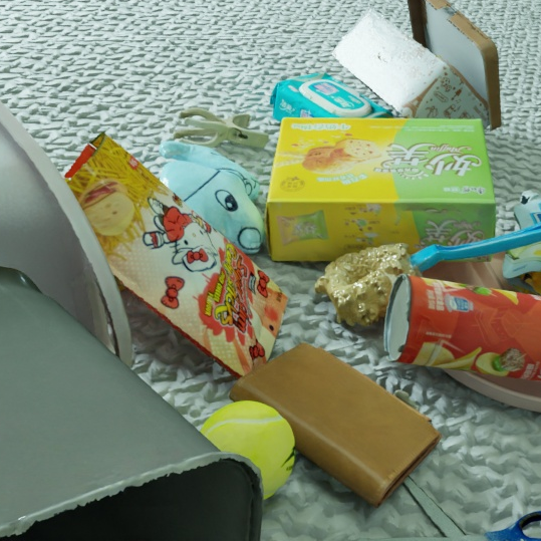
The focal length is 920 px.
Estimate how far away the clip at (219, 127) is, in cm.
99.9
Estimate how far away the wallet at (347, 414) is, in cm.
66.9
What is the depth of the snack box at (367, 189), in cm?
88.8
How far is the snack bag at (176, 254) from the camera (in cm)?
70.4
